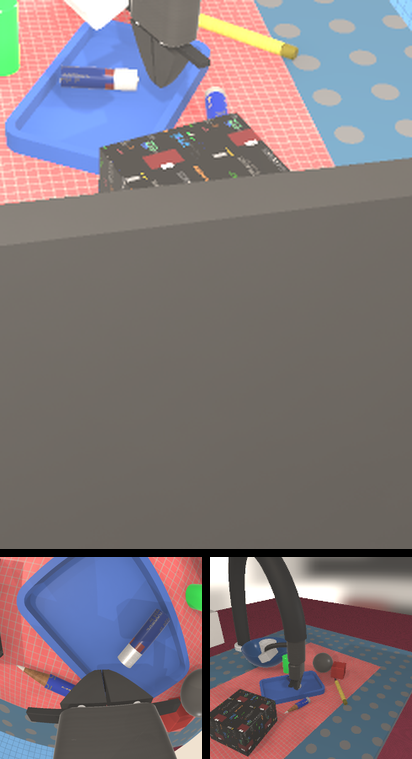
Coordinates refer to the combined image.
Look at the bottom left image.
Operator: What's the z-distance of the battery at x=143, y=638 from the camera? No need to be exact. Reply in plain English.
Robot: The camera sees the battery at x=143, y=638 at a depth of 12 cm.
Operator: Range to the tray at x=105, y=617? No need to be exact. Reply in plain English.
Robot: The tray at x=105, y=617 sits 12 cm from the camera.
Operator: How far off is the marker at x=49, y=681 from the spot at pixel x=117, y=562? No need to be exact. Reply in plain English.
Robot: distance from the spot at pixel x=117, y=562 to the marker at x=49, y=681 is roughly 14 cm
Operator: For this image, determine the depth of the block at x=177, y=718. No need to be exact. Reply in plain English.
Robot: As far as I can tell, the block at x=177, y=718 is 16 cm from the camera.
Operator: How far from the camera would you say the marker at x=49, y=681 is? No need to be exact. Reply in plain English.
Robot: The marker at x=49, y=681 has a depth from the camera of 13 cm.
